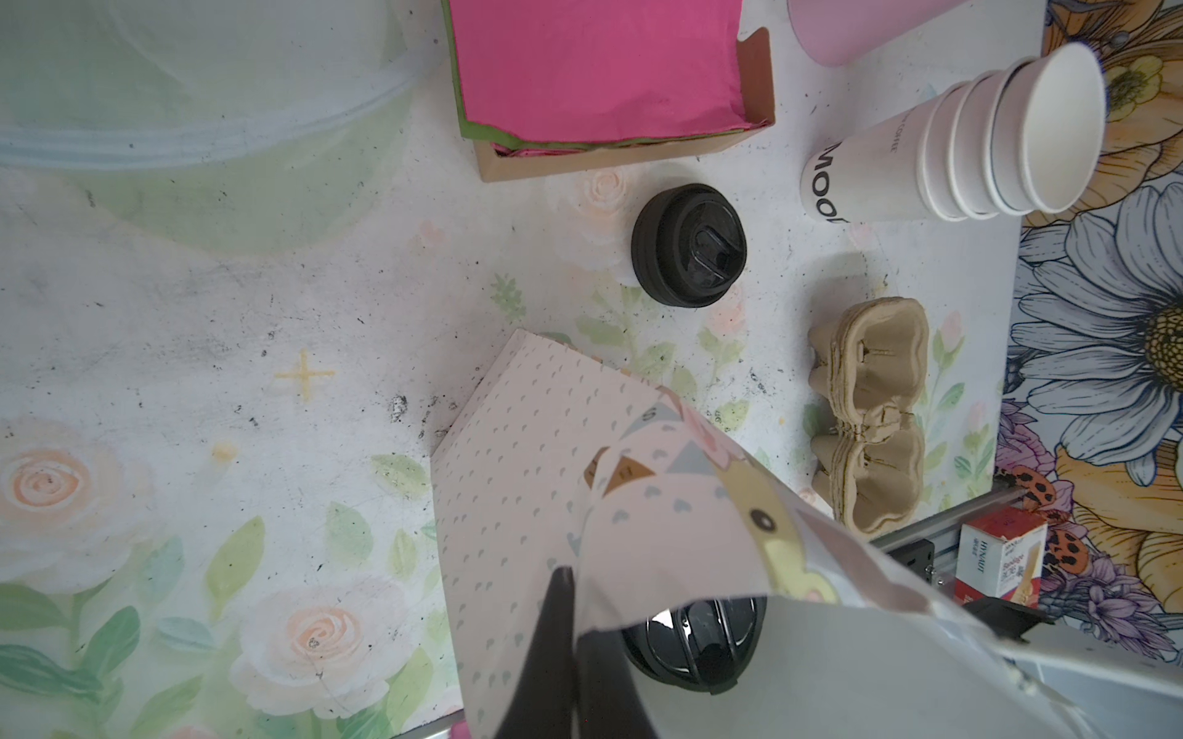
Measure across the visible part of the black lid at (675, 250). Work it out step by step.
Actual size ≈ 8.9 cm
Opposite edges: (633, 262), (743, 232)
Apparent size = √((743 - 633)² + (262 - 232)²) = 114 px
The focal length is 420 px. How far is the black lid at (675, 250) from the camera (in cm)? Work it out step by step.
Distance from the camera = focal length · actual size / apparent size = 420 · 8.9 / 114 = 32.8 cm
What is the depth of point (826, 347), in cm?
40.1
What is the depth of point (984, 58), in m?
0.46
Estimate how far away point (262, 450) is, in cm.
26.2
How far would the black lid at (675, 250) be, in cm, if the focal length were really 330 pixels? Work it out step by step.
Distance from the camera = focal length · actual size / apparent size = 330 · 8.9 / 114 = 25.8 cm
